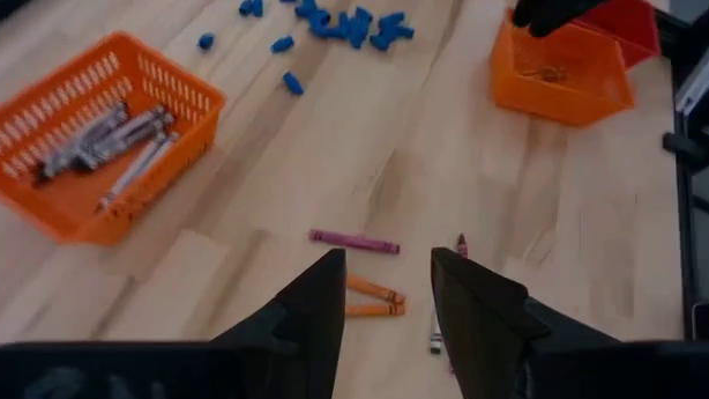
Checking the spot at pixel (415, 356) against the spot at pixel (505, 143), the farther from the camera turns out to be the spot at pixel (505, 143).
The direct distance between the spot at pixel (706, 251) and the orange crayons seen at (375, 290) works out to 38.9 cm.
The actual distance between the spot at pixel (415, 356) and the spot at pixel (463, 95) is close to 29.4 cm.
Along the depth axis, the spot at pixel (706, 251) lies beyond the spot at pixel (370, 383) by 12.4 cm.
The scene depth at the orange crayons seen at (375, 290) is 31.0 cm.
From the look of it, the spot at pixel (463, 95) is 43.6 cm from the camera.
From the spot at pixel (370, 383) to the spot at pixel (596, 270) it is 25.7 cm.
Seen from the camera, the spot at pixel (260, 165) lies at a depth of 34.4 cm.
